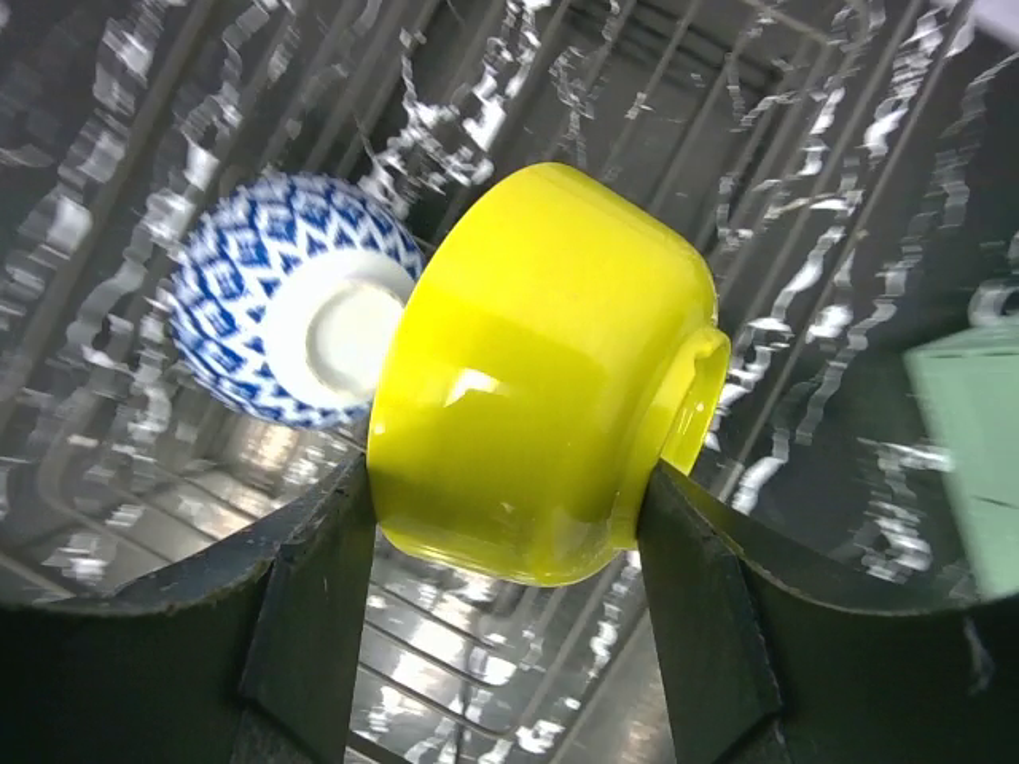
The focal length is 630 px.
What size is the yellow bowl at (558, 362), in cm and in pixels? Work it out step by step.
True size: about 9.3 cm
Edges: (479, 572), (621, 198)
Apparent size = sqrt((621 - 479)^2 + (572 - 198)^2) = 400 px
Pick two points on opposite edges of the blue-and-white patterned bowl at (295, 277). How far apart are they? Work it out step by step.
True size: about 10.3 cm
Edges: (243, 411), (332, 180)
Apparent size = sqrt((332 - 243)^2 + (411 - 180)^2) = 248 px
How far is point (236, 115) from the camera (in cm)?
34.3
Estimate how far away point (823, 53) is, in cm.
34.1
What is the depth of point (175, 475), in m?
0.348
